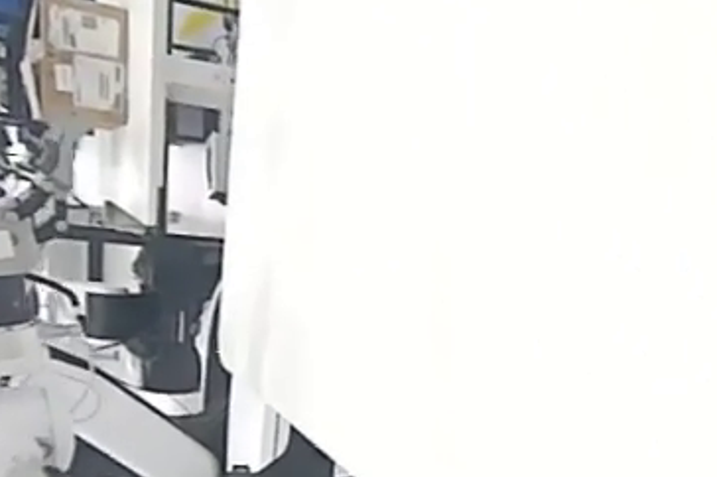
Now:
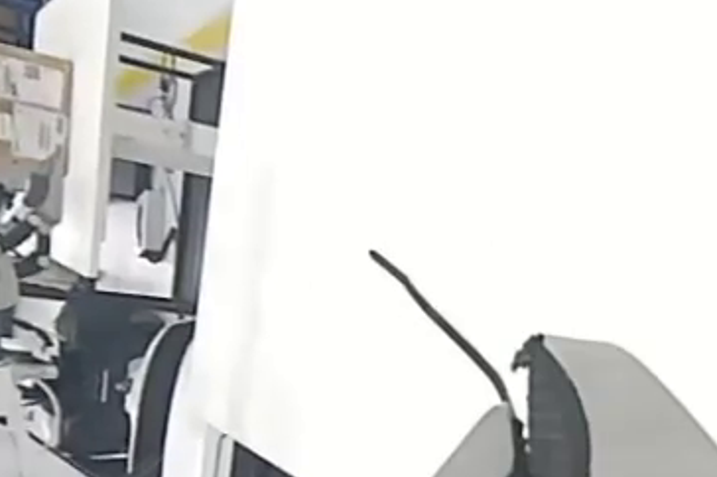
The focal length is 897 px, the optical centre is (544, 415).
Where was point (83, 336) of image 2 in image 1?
[159, 278]
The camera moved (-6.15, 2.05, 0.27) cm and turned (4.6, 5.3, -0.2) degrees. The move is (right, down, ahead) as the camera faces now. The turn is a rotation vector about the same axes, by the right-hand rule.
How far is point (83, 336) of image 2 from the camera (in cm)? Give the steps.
Match in image 1: (159, 278)
Lens distortion: too large to triangulate
Depth by eye ≈ 266.2 cm
